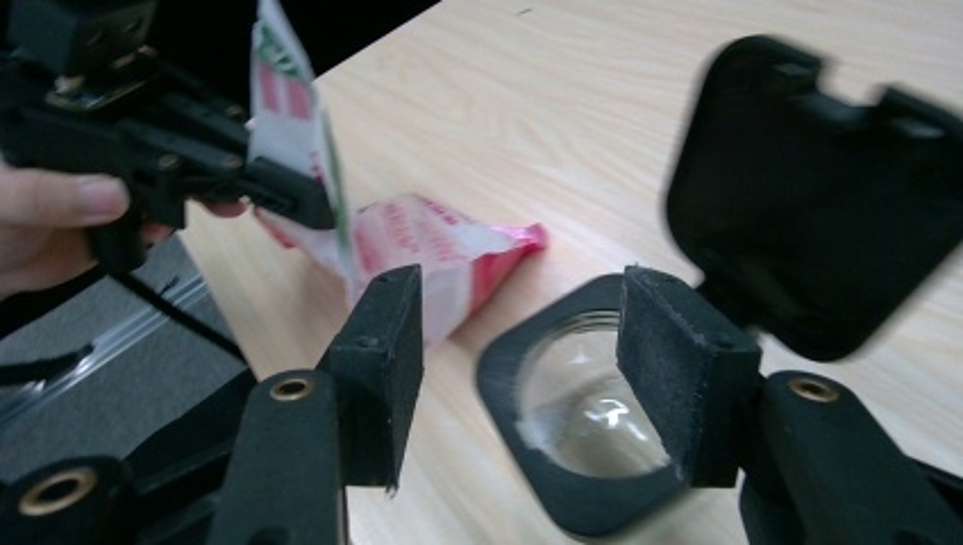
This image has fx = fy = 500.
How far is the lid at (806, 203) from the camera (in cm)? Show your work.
Physical span ≈ 7.1 cm
Opposite edges: (681, 152), (943, 260)
Span in the image = √((943 - 681)² + (260 - 152)²) = 283 px
Distance = focal length · physical span / span in the image = 500 · 7.1 / 283 = 12.5 cm
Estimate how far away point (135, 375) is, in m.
1.088
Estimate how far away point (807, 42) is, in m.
0.364
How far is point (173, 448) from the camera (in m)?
0.364
